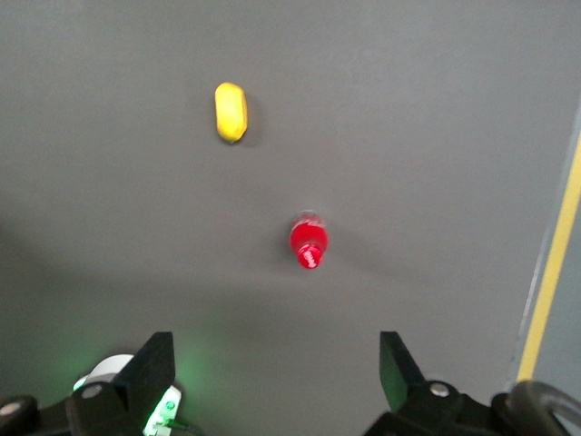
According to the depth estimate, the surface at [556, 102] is 538 millimeters from the camera.
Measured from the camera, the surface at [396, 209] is 570 millimeters away.
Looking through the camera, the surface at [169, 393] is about 608 millimeters away.
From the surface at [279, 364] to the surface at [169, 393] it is 198 millimeters.
